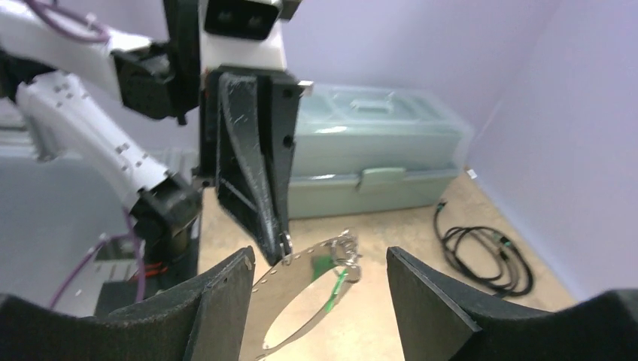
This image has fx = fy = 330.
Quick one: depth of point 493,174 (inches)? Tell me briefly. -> The camera sees point 493,174 at a depth of 35.1 in.
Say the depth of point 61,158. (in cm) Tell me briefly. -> The z-distance from the camera to point 61,158 is 65.1 cm.
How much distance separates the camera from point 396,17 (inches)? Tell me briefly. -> Point 396,17 has a depth from the camera of 26.1 in.
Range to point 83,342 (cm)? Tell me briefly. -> Relative to the camera, point 83,342 sits at a depth of 4.7 cm.
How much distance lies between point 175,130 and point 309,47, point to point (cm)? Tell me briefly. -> The 3D distance between point 175,130 and point 309,47 comes to 34.8 cm.
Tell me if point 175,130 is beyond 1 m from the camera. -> nope
